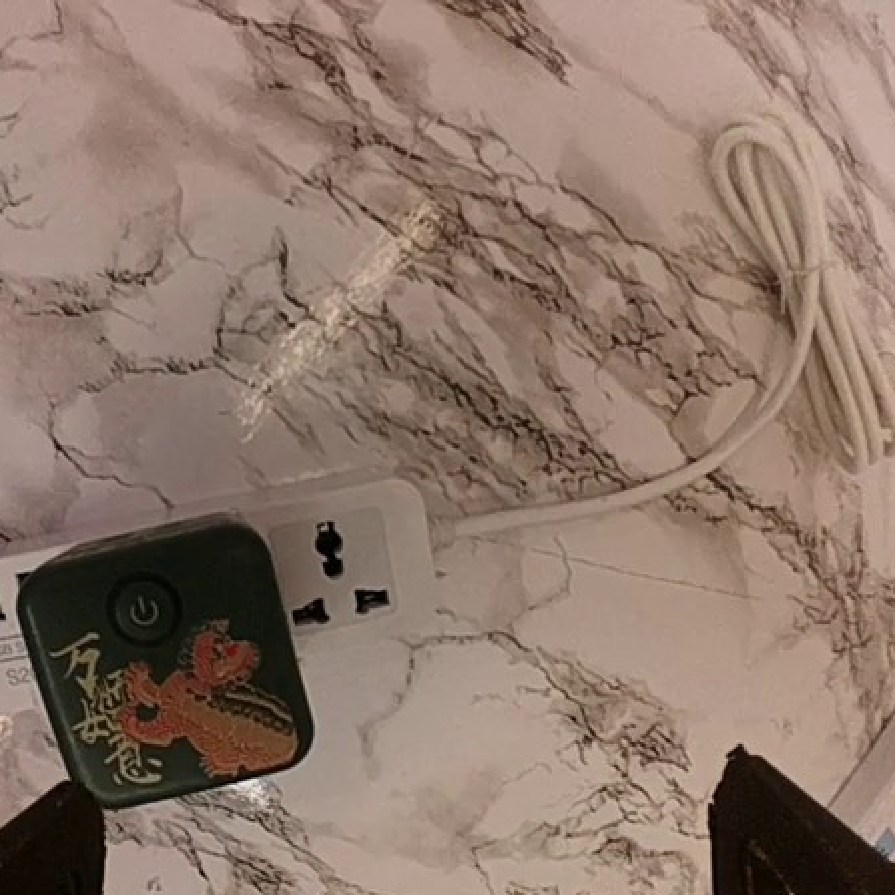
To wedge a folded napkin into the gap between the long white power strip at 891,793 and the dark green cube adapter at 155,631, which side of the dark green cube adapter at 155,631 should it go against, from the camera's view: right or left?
Right
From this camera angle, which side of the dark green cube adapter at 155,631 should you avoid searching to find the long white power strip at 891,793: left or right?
Left
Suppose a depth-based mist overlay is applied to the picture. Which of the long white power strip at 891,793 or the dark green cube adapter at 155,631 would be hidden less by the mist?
The dark green cube adapter
